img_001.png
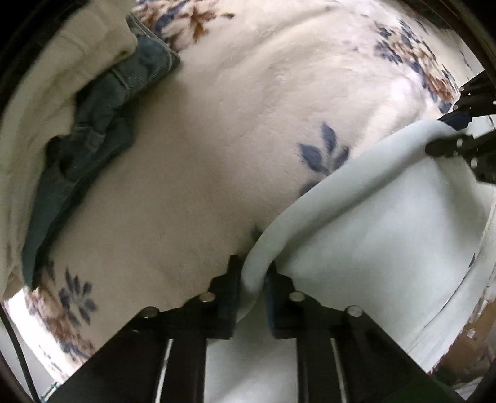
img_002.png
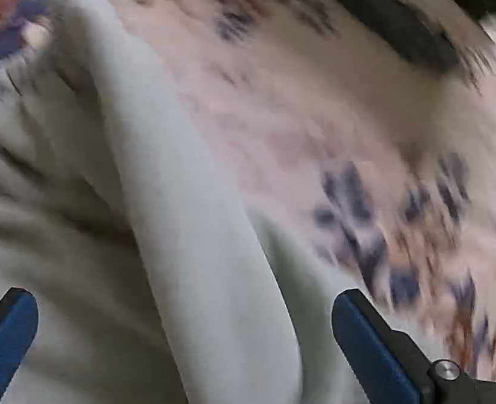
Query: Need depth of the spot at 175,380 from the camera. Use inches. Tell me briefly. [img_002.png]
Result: About 8.0 inches from the camera.
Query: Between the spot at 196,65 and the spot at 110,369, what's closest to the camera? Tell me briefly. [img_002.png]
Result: It looks like the spot at 110,369 is nearer.
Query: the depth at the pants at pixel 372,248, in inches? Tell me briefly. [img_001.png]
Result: The depth is 3.7 inches.
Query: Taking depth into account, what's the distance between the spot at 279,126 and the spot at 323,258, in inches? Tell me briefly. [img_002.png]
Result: 4.4 inches
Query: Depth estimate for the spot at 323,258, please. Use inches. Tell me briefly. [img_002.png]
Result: Roughly 11.4 inches from the viewpoint.
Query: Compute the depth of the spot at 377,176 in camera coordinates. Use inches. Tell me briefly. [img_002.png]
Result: About 12.8 inches.
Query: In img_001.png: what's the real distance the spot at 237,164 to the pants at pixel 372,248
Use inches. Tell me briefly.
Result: It comes to 3.6 inches.
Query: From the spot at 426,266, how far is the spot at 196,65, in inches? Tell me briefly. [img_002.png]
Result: ~11.3 inches
